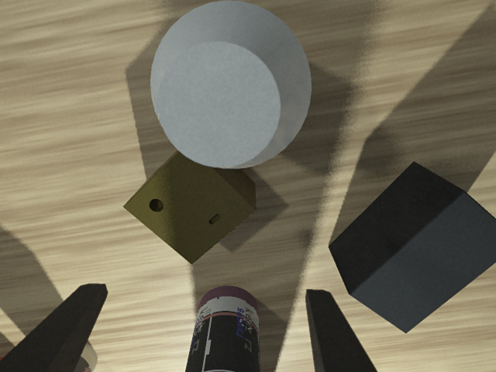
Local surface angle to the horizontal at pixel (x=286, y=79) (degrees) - 61 degrees
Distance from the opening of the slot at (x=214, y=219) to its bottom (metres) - 0.003 meters
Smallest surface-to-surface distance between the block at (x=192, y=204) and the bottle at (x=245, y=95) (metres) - 0.016 meters
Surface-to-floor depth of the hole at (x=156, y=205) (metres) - 0.007 meters
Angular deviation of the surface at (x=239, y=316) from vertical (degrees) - 0 degrees
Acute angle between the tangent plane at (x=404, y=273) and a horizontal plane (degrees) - 0 degrees
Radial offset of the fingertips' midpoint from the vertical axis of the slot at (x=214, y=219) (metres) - 0.034 meters
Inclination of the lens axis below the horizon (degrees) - 69 degrees
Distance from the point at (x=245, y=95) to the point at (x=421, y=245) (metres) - 0.187 meters
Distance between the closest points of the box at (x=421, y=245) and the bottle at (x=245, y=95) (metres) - 0.118 meters
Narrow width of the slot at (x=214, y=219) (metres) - 0.004 meters
